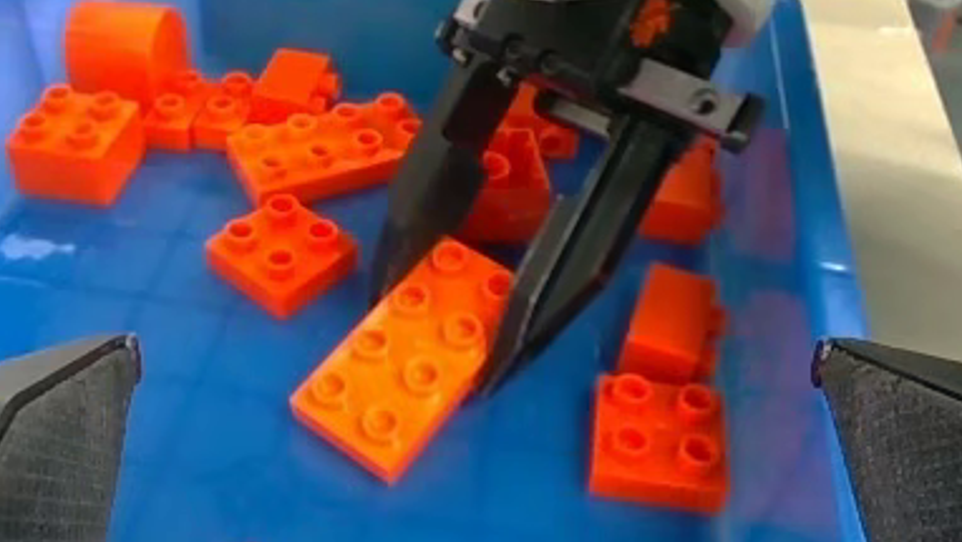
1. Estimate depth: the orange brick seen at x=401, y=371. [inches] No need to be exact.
9 in
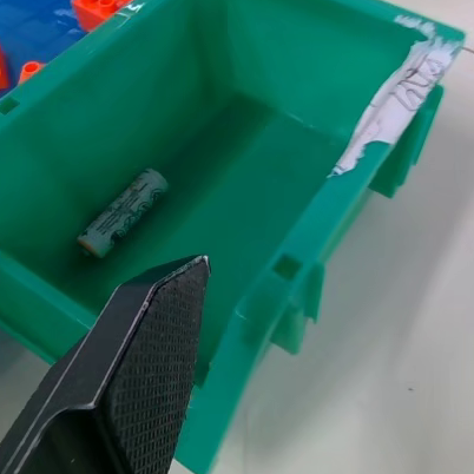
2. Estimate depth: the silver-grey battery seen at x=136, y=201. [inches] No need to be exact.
9 in
